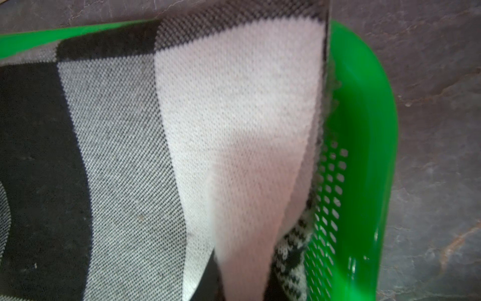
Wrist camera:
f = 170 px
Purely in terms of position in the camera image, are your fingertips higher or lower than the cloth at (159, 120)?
In the camera image, the fingertips appear lower than the cloth at (159, 120).
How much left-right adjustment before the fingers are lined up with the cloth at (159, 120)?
For the cloth at (159, 120): 3.6 centimeters to the left.
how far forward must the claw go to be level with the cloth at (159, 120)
Approximately 1.0 centimeters.
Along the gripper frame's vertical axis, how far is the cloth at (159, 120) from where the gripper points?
The up/down move of the end effector in its own frame that lines it up with the cloth at (159, 120) is 6.4 centimeters up.
